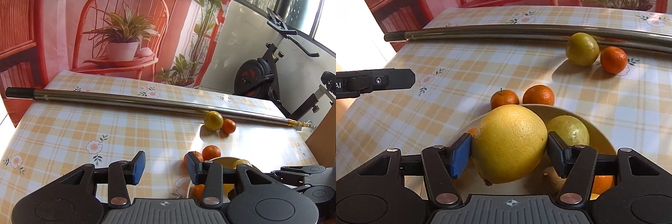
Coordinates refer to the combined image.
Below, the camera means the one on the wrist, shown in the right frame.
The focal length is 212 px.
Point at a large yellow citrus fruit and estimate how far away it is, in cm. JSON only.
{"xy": [510, 141], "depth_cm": 11.8}
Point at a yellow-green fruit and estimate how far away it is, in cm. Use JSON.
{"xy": [582, 49], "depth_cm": 26.4}
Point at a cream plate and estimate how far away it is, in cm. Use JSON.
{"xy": [598, 135], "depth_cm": 18.4}
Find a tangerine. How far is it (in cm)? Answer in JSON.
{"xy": [614, 60], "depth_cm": 24.7}
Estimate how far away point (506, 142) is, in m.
0.12
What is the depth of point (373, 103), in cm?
36.9
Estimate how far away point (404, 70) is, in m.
0.19
